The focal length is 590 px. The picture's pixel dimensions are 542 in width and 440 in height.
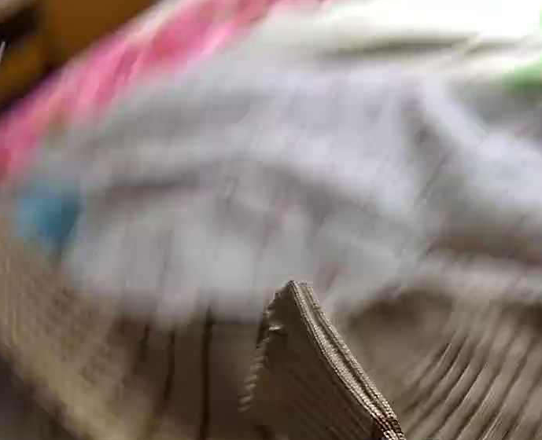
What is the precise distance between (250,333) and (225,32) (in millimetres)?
620

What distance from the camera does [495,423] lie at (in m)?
0.201

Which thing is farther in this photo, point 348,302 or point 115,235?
point 115,235

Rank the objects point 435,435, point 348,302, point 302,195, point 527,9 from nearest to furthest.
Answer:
point 435,435, point 348,302, point 302,195, point 527,9

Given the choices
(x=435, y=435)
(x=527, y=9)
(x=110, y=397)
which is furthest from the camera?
(x=527, y=9)

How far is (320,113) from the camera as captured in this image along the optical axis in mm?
437

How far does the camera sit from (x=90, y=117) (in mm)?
558

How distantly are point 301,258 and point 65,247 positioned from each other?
0.181 m

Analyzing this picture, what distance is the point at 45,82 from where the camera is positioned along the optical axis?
4.131 feet

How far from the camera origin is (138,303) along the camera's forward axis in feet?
1.036

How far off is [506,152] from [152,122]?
292mm

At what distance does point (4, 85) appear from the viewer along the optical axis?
3.863 ft

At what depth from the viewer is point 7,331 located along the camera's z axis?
305 mm

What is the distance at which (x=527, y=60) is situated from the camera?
0.441 m

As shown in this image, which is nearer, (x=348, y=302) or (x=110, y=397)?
(x=110, y=397)

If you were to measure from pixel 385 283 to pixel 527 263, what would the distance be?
0.240ft

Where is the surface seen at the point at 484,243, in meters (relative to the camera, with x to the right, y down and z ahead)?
(0.109, 0.011, 0.288)

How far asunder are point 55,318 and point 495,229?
243 millimetres

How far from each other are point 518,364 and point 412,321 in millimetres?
53

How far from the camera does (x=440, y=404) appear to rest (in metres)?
0.216

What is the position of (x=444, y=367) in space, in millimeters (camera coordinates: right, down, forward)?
(71, 60, 228)

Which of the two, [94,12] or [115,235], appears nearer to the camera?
[115,235]

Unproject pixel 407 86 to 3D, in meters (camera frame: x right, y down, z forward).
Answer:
(0.104, -0.108, 0.451)
